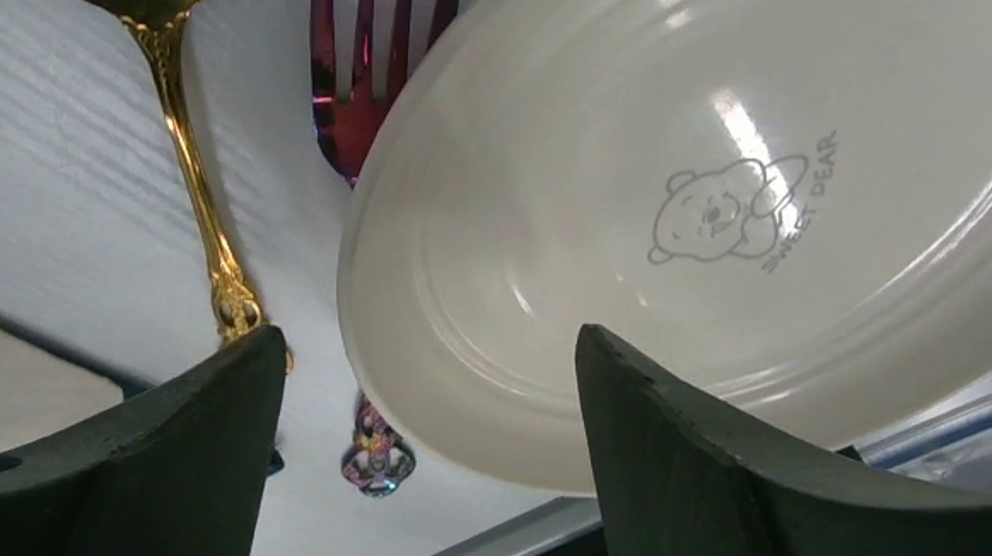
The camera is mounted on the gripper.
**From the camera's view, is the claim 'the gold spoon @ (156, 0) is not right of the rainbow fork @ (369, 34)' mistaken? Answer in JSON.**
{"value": "no"}

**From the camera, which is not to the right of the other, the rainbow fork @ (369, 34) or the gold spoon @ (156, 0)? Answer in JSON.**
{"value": "the gold spoon"}

